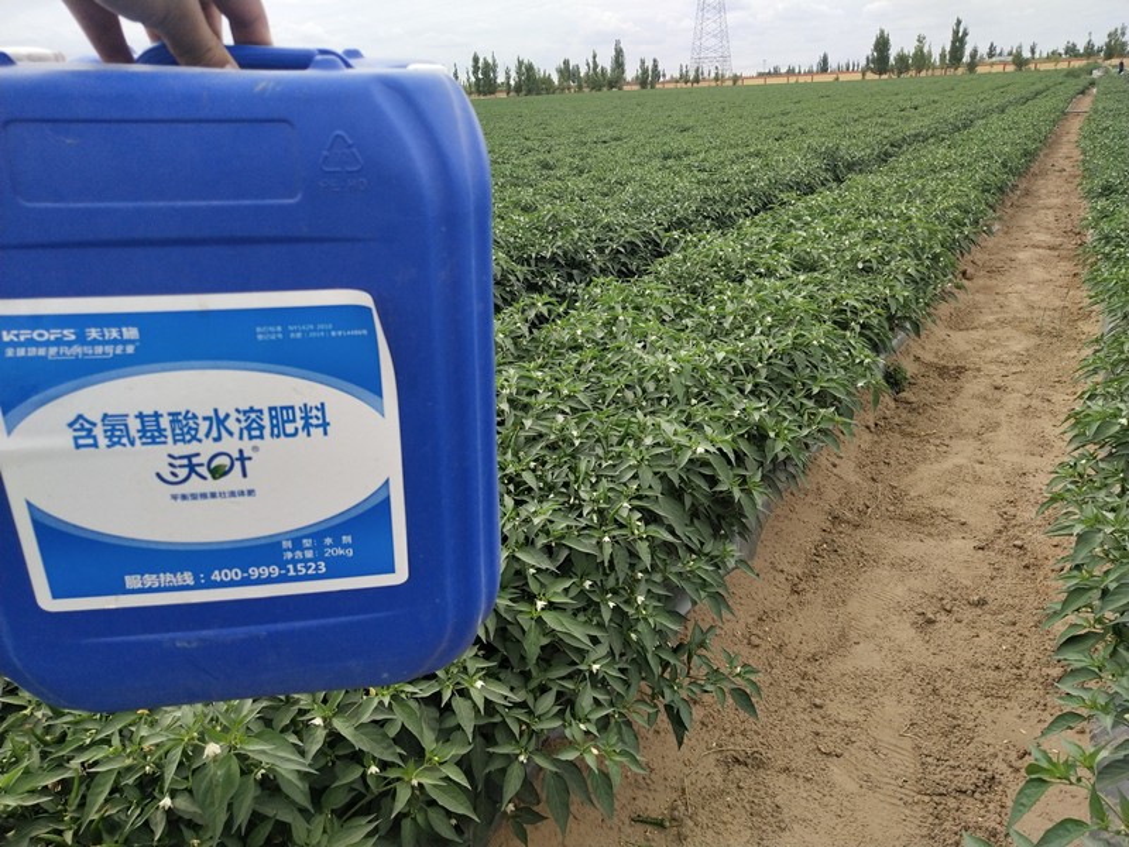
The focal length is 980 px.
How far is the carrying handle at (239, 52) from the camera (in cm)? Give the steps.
Edges: (137, 55), (353, 63)
True size ≈ 12.4 cm
Apparent size = √((353 − 137)² + (63 − 55)²) = 216 px
Depth = focal length × true size ÷ apparent size = 980 × 12.4 ÷ 216 = 56.3 cm
